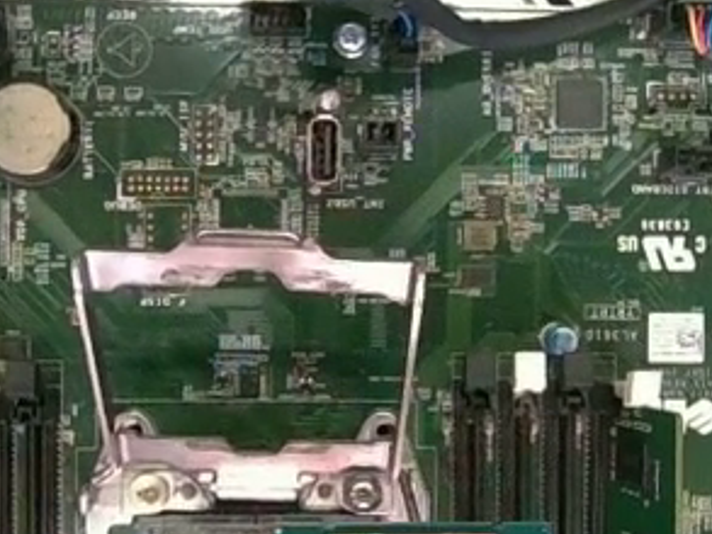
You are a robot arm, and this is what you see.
How far away from the viewer does the spot at pixel 81,161 sit (millimeters)? Tell me briefly.
Estimated at 215 mm.
How far back from the lens is the spot at pixel 42,484 (millimeters)? Tell me briefly.
Around 209 mm.
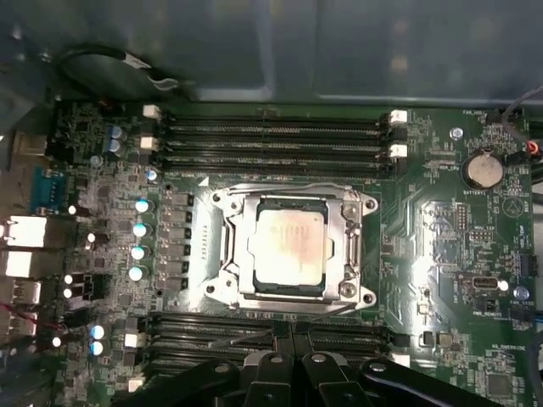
How far away from the viewer does the thin metal lever located at 280,187 sit (millimeters)? Tell me briefly.
Estimated at 204 mm.
How far back from the lens is the cpu cover located at 352,246 (millimeters)? Tell me briefly.
Around 196 mm.
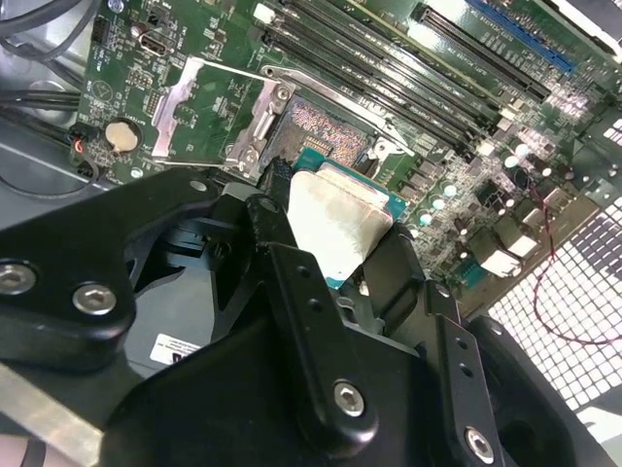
How far away from the viewer does the spot at pixel 452,230 sit (millimeters)? Tell me briefly.
Estimated at 285 mm.
How far back from the lens is the spot at pixel 494,330 (millimeters)? Tell me briefly.
Around 110 mm.
